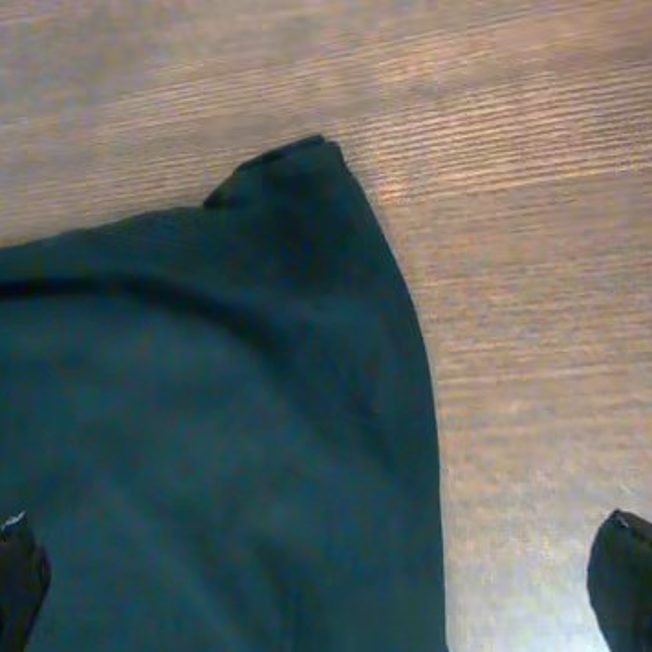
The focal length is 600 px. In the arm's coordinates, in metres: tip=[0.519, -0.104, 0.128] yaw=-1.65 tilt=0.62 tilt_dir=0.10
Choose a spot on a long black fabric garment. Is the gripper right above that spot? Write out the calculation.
Long black fabric garment: pixel (143, 378)
Spot straight below the gripper: (360, 484)
Error right in the picture ≈ -0.088 m
Error up in the picture ≈ 0.040 m
Picture right, in the arm's axes = (cos(yaw), sin(yaw)) = (cos(-1.65), sin(-1.65)) = (-0.079, -0.997)
Picture up, in the arm's axes = (-sin(yaw), cos(yaw)) = (0.997, -0.079)
Move = error right · picture right + error up · picture up = -0.088 · (-0.079, -0.997) + 0.040 · (0.997, -0.079) = (0.047, 0.085) m
Goal = tip + move = (0.519, -0.104) + (0.047, 0.085) = (0.566, -0.019) m
Length of the move = √(0.047² + 0.085²) = 0.097 m
Lined up (within 0.02 m)? 0.097 ≥ 0.02, so no
